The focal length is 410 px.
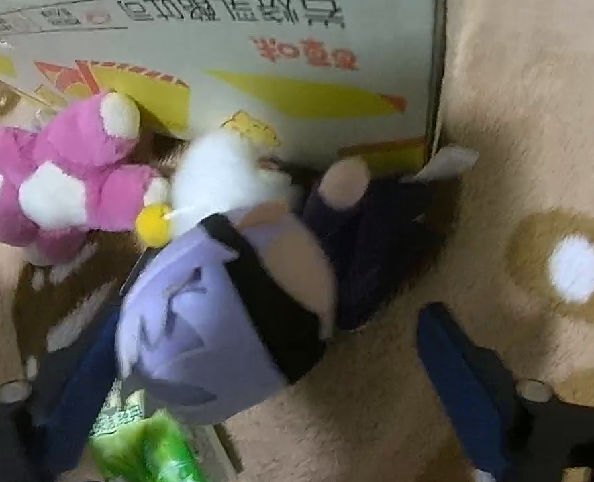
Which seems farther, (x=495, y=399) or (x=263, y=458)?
(x=263, y=458)

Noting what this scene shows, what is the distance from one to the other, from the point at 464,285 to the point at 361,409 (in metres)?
0.06

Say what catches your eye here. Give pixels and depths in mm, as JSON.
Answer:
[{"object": "printed cardboard box", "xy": [208, 45], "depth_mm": 93}]

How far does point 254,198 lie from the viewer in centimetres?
13.2

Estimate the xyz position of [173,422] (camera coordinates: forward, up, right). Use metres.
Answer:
(0.144, -0.071, -0.046)

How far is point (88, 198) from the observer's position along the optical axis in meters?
0.16

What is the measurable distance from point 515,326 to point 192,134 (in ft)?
0.51

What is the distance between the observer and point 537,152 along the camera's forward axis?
15.1cm

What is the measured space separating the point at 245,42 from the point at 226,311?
0.06 metres

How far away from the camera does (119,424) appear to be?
0.15 m

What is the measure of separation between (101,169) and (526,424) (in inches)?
6.65

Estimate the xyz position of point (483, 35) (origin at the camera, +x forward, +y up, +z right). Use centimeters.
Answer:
(16.7, 9.6, 9.2)

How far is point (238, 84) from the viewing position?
0.364 ft

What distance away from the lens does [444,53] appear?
76 millimetres

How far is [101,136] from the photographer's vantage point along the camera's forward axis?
14.1 cm

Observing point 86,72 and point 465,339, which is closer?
point 465,339

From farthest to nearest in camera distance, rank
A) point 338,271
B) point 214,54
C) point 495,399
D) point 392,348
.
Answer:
point 392,348
point 338,271
point 214,54
point 495,399

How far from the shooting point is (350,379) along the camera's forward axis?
0.506 feet
